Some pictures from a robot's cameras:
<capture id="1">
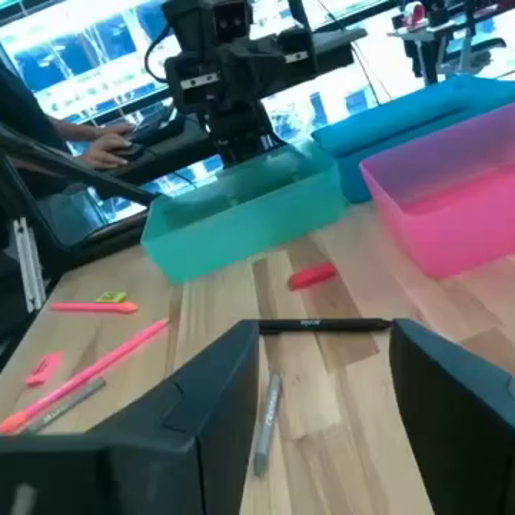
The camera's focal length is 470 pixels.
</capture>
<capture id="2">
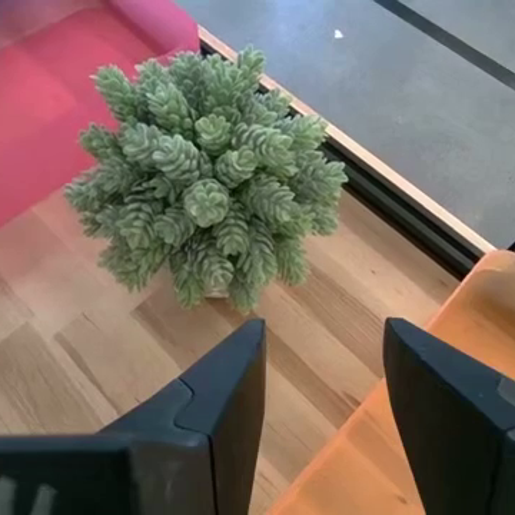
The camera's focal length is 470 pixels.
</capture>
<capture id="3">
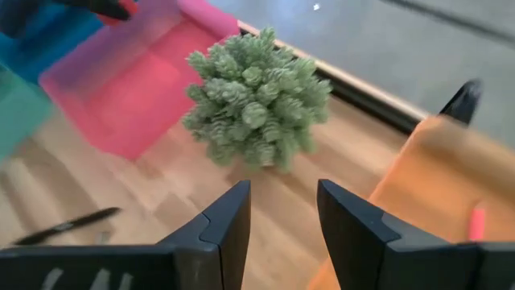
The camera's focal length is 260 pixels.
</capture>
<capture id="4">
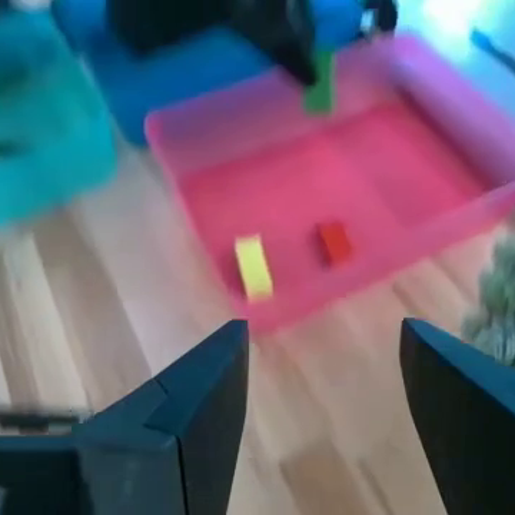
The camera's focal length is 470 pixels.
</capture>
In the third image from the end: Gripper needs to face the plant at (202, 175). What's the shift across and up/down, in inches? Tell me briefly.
About 2.0 inches to the left and 0.6 inches up.
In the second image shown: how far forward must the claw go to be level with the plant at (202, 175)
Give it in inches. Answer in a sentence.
The plant at (202, 175) is 5.0 inches ahead.
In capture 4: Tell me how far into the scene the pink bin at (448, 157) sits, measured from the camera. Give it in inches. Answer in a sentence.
The camera is 16.5 inches from the pink bin at (448, 157).
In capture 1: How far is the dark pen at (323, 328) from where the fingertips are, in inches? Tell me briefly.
Looks like 11.5 inches.
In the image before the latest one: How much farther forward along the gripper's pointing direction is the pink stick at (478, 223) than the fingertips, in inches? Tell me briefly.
The pink stick at (478, 223): 5.0 inches.
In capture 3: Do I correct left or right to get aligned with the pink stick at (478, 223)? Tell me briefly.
From what I can see, right.
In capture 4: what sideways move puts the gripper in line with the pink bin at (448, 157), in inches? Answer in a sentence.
My estimate is 5.3 inches to the right.
